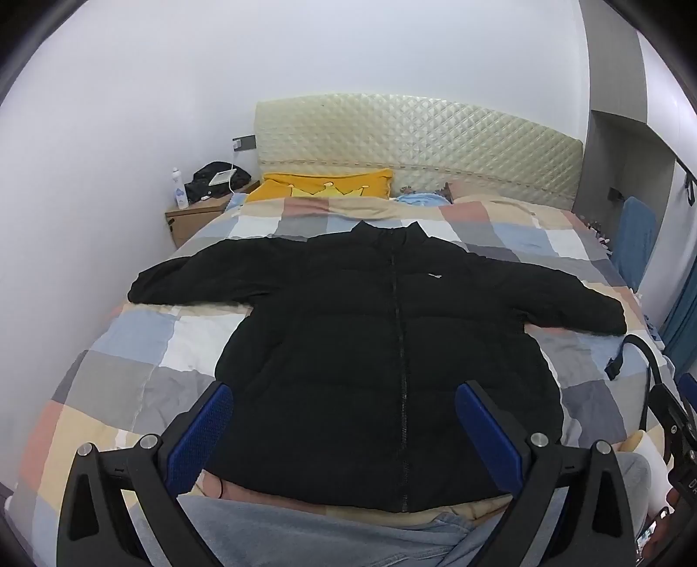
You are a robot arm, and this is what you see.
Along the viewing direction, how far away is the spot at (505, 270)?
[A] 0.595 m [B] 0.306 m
A
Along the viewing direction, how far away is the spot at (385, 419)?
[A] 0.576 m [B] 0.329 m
B
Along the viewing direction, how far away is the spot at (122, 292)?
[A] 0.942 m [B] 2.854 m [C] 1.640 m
A
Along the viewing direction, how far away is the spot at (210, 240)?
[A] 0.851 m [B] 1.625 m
A
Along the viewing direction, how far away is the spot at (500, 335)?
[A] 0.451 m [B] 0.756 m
A
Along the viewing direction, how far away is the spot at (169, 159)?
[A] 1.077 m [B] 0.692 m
A
